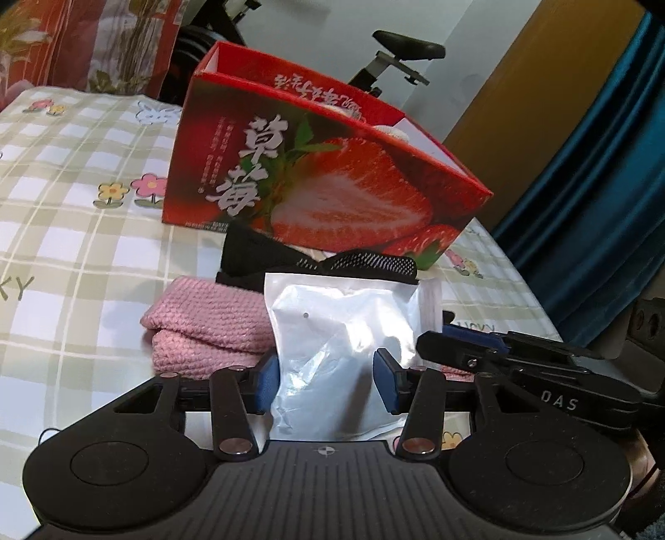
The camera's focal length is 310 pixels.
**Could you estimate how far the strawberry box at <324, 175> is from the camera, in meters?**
0.232 m or so.

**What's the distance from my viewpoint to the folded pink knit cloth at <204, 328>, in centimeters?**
The folded pink knit cloth at <204, 328> sits about 16.0 cm away.

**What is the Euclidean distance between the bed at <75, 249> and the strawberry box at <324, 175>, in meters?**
Roughly 0.199 m in a straight line.

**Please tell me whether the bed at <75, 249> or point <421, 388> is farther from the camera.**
The bed at <75, 249> is deeper.

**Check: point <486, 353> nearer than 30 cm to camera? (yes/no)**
yes

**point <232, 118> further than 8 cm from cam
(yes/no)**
yes

